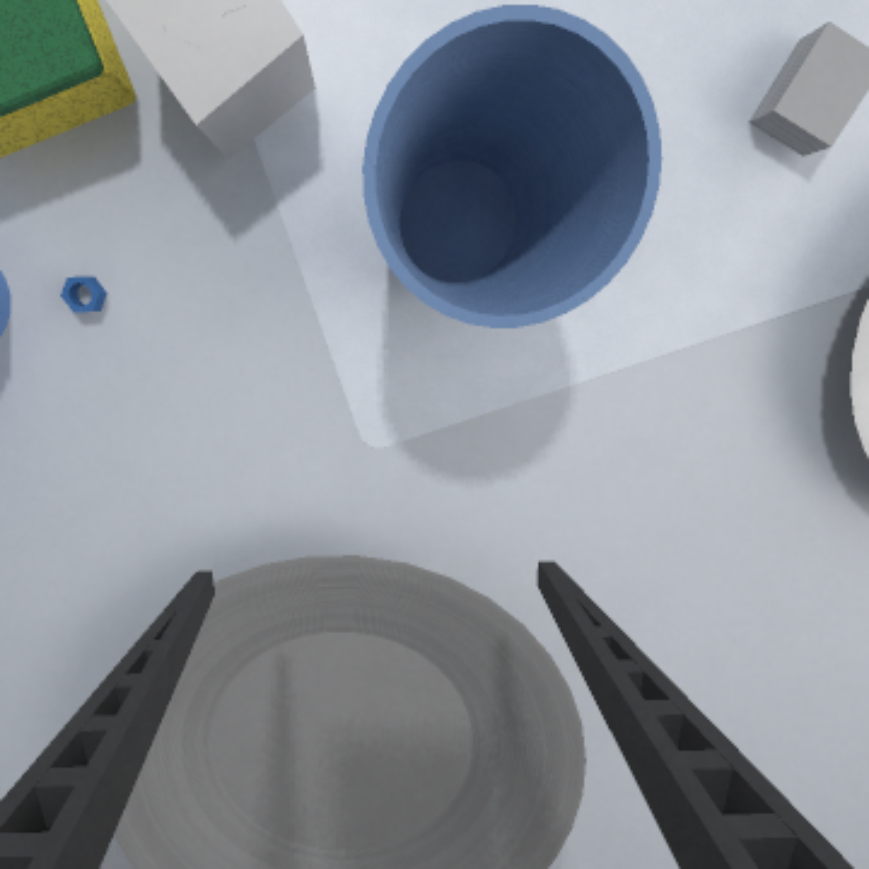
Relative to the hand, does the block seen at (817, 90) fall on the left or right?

Right

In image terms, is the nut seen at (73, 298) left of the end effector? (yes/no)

Yes

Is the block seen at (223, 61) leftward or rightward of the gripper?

Left

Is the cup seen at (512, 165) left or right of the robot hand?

Right

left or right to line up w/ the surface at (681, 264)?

Right

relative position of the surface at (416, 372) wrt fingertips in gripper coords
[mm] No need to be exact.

18 mm right, 31 mm up, 99 mm forward

